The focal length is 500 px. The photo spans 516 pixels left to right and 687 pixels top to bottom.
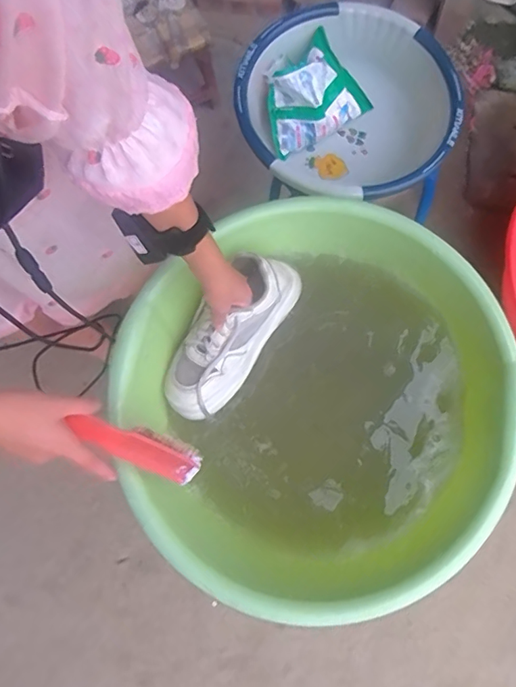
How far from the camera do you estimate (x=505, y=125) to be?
1.353 m

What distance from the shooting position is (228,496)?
682 millimetres

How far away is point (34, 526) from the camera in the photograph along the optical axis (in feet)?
4.093

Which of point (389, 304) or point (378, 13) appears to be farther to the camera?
point (378, 13)

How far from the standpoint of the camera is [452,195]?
1.349 meters

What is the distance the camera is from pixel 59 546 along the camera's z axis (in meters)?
1.234

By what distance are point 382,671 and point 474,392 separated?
784mm

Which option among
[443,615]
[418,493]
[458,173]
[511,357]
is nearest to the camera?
[511,357]

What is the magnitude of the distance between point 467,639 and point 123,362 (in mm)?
970

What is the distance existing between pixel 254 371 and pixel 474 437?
30.2cm

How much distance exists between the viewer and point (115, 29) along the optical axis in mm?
282

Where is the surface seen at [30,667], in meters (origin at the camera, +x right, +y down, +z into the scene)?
(-0.475, 0.679, 1.223)

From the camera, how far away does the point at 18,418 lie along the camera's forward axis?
460mm

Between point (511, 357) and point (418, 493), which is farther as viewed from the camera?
point (418, 493)

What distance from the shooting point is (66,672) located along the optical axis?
1.202 m

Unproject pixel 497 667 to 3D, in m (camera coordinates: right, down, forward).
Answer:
(0.496, 0.661, 1.071)

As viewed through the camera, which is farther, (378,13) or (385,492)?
(378,13)

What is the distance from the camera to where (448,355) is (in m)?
0.677

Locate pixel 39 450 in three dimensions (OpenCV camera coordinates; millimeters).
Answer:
(-188, 90, 479)

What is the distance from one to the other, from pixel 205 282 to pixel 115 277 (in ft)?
0.637

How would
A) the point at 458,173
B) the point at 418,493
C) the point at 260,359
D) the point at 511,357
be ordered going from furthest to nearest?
the point at 458,173
the point at 260,359
the point at 418,493
the point at 511,357

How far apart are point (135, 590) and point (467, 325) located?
3.075 ft

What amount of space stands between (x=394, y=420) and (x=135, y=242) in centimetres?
40.3
